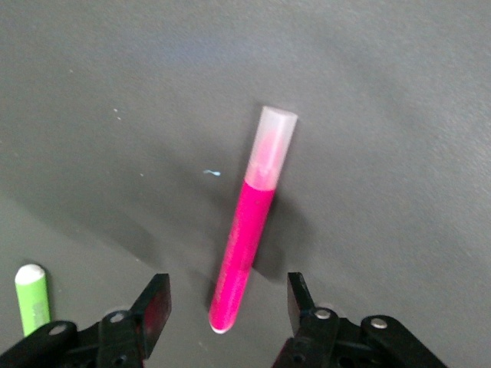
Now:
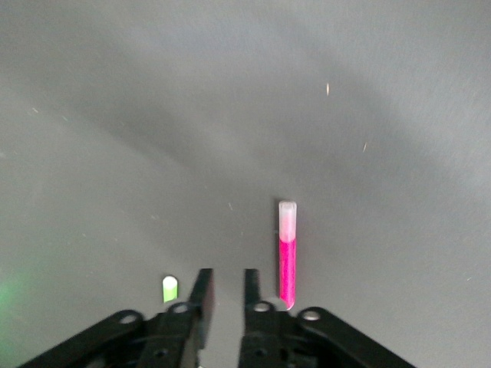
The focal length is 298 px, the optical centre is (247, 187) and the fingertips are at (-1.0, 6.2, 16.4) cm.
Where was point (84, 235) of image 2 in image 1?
out of view
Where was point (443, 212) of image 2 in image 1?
out of view
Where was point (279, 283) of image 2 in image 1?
[216, 279]
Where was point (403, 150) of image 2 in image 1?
out of view
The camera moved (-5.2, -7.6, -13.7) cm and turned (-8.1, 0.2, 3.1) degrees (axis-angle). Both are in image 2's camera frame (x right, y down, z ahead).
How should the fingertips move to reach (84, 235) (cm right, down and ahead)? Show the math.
Match in image 1: out of view, so can't triangulate
Depth by eye ~ 32.4 cm
Right of the camera ~ -17.9 cm
Down from the camera ~ 5.3 cm
From the fingertips = (right, down, depth) - fingertips = (-17.9, 5.3, 32.4) - (-1.0, 6.2, 16.4) = (-16.9, -0.9, 16.0) cm
Would the fingertips close on that exact spot? no
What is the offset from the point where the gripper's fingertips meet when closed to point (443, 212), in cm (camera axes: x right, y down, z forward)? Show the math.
Match in image 1: out of view, so can't triangulate
Depth by eye ~ 24.4 cm
Right of the camera ~ 16.2 cm
Down from the camera ~ 2.1 cm
From the fingertips = (right, down, depth) - fingertips = (16.2, 2.1, 24.4) - (-1.0, 6.2, 16.4) = (17.2, -4.1, 8.0) cm
Would the fingertips close on that exact spot? no
